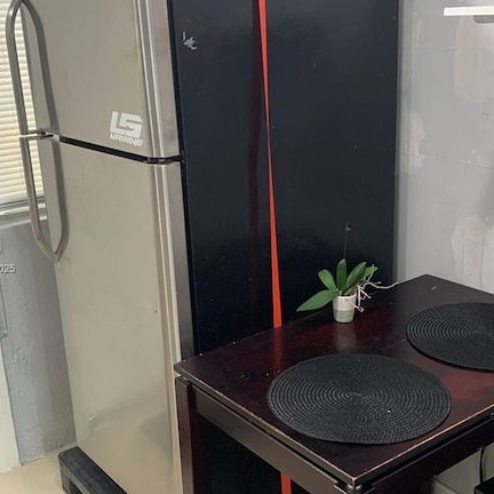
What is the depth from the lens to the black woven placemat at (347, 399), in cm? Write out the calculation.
Opposite edges: (267, 401), (451, 401)
Actual size across the line of sight ≈ 35.3 cm
Size in the image = 451 - 267 = 184 px
Focal length ≈ 740 px
Distance from the camera = focal length * actual size / size in the image = 740 * 35.3 / 184 = 142.0 cm
